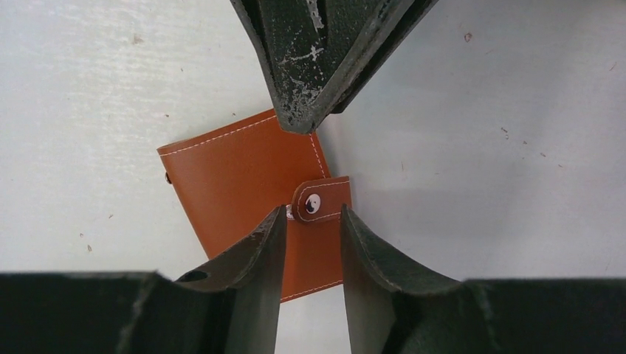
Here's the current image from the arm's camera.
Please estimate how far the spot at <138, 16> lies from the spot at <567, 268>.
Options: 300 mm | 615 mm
300 mm
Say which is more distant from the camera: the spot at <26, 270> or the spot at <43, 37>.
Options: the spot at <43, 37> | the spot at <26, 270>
the spot at <26, 270>
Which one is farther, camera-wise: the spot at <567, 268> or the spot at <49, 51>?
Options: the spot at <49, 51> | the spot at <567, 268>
the spot at <567, 268>
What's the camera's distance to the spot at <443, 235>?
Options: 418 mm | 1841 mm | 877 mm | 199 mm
199 mm
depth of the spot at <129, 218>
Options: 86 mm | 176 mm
176 mm
